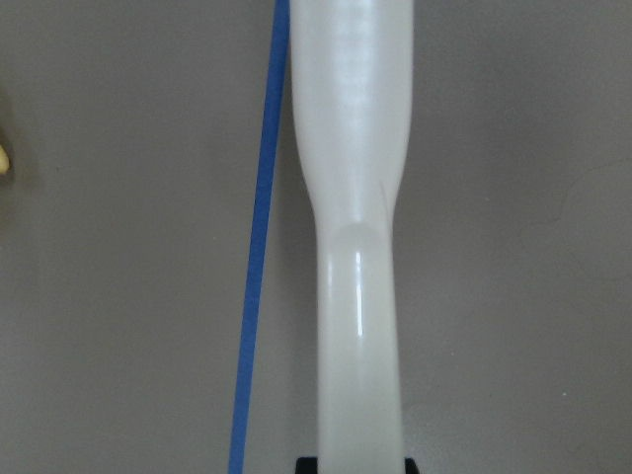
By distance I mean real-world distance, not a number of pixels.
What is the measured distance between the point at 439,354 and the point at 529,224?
9.5cm

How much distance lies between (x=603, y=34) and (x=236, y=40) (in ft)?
0.67

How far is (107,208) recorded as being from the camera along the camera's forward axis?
0.29 meters

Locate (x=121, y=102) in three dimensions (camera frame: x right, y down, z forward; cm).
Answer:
(-12.1, -8.2, 28.2)

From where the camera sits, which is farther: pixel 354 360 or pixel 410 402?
pixel 410 402

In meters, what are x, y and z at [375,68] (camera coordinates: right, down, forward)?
(0.020, -0.058, 0.159)

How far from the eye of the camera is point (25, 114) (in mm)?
290

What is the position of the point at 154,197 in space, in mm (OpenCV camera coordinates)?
(-103, -24, 290)

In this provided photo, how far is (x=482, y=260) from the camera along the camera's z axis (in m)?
0.27

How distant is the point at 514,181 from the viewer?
265mm

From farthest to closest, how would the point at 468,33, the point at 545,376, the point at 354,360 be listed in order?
the point at 545,376, the point at 468,33, the point at 354,360

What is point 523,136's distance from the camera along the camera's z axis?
0.853ft

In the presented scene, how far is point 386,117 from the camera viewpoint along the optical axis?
15.9 cm

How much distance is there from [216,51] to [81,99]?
3.60 inches

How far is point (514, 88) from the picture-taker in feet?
0.84

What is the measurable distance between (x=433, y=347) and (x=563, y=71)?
0.577 ft

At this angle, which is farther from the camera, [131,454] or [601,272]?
[131,454]

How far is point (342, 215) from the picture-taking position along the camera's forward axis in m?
0.15

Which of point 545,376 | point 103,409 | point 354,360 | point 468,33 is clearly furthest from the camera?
point 103,409

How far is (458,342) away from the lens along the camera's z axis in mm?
283

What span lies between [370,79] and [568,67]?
15.7 centimetres

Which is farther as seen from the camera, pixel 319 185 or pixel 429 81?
pixel 429 81

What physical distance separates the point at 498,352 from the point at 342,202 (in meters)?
0.18
